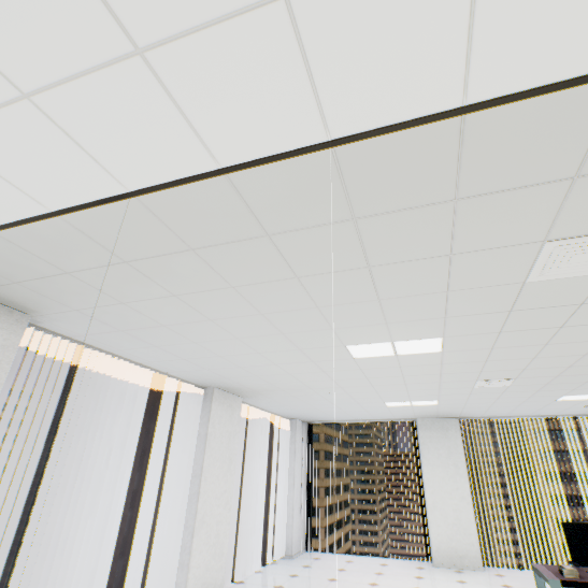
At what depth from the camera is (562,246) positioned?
1.93m

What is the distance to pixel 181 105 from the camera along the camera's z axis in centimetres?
130

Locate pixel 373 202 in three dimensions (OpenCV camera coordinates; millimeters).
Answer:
(398, -450, 1696)

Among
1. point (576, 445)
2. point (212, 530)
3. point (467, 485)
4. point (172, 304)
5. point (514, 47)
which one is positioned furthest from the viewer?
point (576, 445)

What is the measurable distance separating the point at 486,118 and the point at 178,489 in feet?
18.9

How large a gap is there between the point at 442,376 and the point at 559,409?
4.12m

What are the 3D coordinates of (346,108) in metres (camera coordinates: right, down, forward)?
(0.20, -0.68, 1.27)

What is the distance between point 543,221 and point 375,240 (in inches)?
34.4

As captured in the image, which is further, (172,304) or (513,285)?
(172,304)

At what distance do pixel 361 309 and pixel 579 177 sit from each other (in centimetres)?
163

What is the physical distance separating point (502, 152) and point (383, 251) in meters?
0.81

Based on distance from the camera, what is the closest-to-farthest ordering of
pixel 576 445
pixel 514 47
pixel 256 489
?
pixel 514 47, pixel 256 489, pixel 576 445

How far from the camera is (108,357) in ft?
14.1

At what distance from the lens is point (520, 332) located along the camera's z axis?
10.3 ft

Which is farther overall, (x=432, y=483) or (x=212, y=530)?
(x=432, y=483)

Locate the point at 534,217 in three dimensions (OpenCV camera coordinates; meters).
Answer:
(1.25, -0.39, 1.73)

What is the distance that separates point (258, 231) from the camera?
1.95 meters

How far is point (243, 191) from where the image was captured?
168cm

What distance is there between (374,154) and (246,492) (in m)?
84.4

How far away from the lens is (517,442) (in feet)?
218

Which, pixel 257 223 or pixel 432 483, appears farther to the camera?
pixel 432 483

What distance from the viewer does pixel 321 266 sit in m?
2.24

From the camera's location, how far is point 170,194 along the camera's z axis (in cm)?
172
